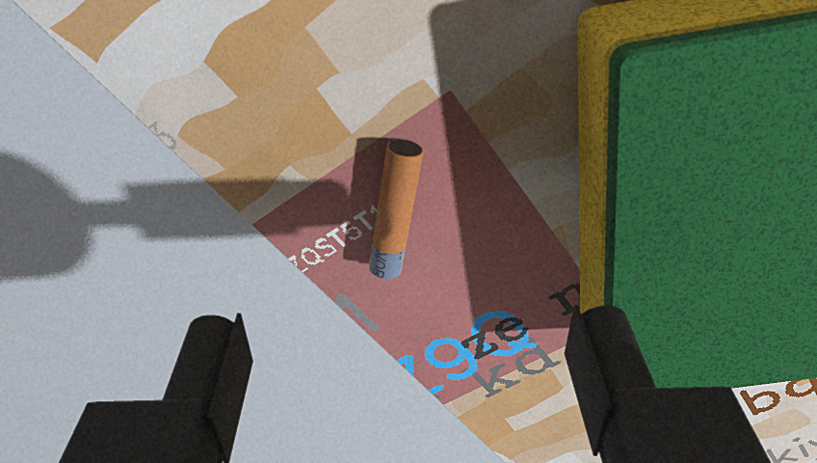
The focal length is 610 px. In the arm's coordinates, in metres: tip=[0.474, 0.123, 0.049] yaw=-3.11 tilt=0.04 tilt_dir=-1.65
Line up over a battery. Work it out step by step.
Battery: at (395, 207)
Going straight down, the gripper lands at: (404, 218)
Error right in the picture ≈ -0.003 m
Error up in the picture ≈ 0.004 m
Picture right, in the arm's axes = (cos(yaw), sin(yaw)) = (cos(-3.11), sin(-3.11)) = (-1.000, -0.032)
Picture up, in the arm's axes = (-sin(yaw), cos(yaw)) = (0.032, -1.000)
Move = error right × picture right + error up × picture up = -0.003 × (-1.000, -0.032) + 0.004 × (0.032, -1.000) = (0.003, -0.004) m
Target = tip + move = (0.474, 0.123) + (0.003, -0.004) = (0.477, 0.119) m
Length of the move = √(0.003² + (-0.004)²) = 0.005 m
Lined up before the move (within 0.02 m)? 0.005 < 0.02, so yes
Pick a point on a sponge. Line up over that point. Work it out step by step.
Sponge: at (702, 184)
Going straight down, the gripper lands at: (404, 218)
Error right in the picture ≈ 0.071 m
Error up in the picture ≈ 0.024 m
Picture right, in the arm's axes = (cos(yaw), sin(yaw)) = (cos(-3.11), sin(-3.11)) = (-1.000, -0.032)
Picture up, in the arm's axes = (-sin(yaw), cos(yaw)) = (0.032, -1.000)
Move = error right × picture right + error up × picture up = 0.071 × (-1.000, -0.032) + 0.024 × (0.032, -1.000) = (-0.070, -0.026) m
Target = tip + move = (0.474, 0.123) + (-0.070, -0.026) = (0.404, 0.097) m
Length of the move = √((-0.070)² + (-0.026)²) = 0.075 m
Lined up before the move (within 0.02 m)? 0.075 ≥ 0.02, so no
